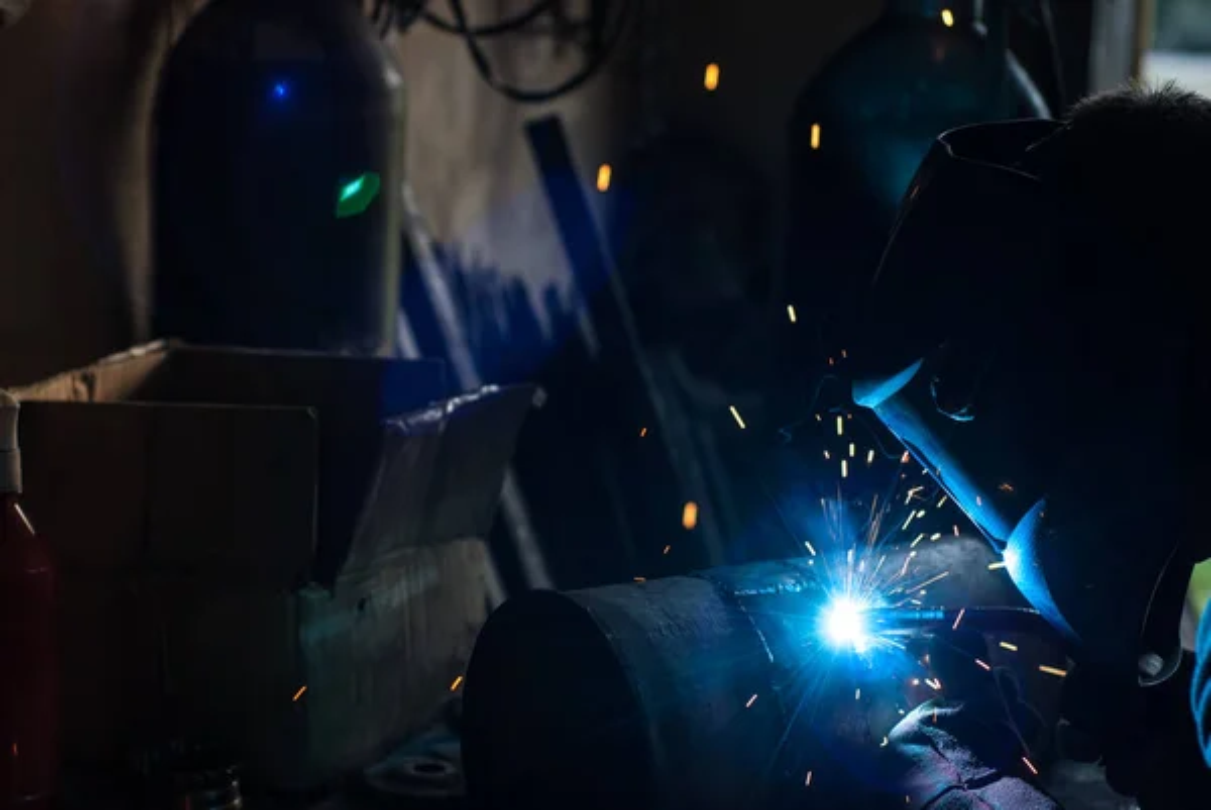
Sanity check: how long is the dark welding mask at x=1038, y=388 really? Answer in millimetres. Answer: Lengthwise, the dark welding mask at x=1038, y=388 comes in at around 343 millimetres.
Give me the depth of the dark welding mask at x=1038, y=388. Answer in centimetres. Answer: The camera sees the dark welding mask at x=1038, y=388 at a depth of 118.6 centimetres.
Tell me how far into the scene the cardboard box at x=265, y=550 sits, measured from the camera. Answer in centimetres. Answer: The depth of the cardboard box at x=265, y=550 is 135.3 centimetres.
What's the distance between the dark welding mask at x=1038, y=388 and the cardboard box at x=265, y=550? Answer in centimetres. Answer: Measured point to point, the dark welding mask at x=1038, y=388 and the cardboard box at x=265, y=550 are 51.9 centimetres apart.
